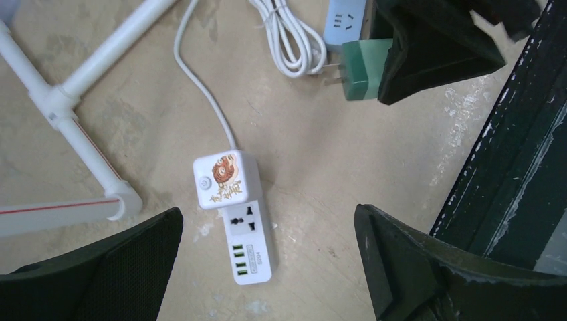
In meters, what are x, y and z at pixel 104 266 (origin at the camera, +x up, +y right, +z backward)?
(-0.029, -0.052, -0.080)

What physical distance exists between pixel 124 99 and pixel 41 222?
217 mm

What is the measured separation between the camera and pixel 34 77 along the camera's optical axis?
1.373 feet

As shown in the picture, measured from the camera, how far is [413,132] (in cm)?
35.6

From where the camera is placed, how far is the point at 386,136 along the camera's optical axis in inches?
14.20

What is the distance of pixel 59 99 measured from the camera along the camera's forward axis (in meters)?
0.403

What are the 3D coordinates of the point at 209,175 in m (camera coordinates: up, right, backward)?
(-0.013, -0.082, -0.299)

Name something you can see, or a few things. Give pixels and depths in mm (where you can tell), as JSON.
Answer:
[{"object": "white power strip", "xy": [234, 214], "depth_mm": 356}, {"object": "plug", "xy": [364, 70], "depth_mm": 214}, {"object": "coiled white cable", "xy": [293, 40]}]

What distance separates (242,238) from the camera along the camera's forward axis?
1.160 ft

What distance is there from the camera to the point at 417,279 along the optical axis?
82 mm

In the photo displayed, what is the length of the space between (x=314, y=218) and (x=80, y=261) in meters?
0.309

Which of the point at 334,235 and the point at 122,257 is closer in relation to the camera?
the point at 122,257

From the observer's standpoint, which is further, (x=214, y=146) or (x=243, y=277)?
(x=214, y=146)

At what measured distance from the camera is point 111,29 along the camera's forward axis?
430 mm

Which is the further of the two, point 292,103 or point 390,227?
point 292,103

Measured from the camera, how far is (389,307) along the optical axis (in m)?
0.103

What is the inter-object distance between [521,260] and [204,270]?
388 mm

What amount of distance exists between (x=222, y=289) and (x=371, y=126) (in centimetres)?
29.1
